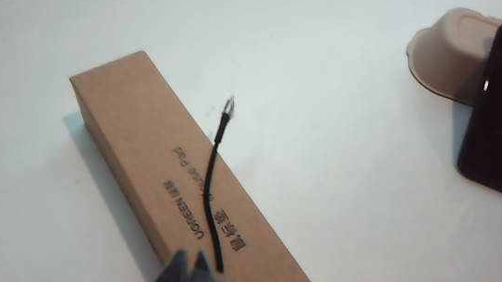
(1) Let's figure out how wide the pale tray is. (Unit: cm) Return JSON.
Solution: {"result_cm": 8.8}
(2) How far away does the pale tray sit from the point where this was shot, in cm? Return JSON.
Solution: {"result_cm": 44.5}
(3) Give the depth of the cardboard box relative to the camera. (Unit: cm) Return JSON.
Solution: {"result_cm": 28.6}
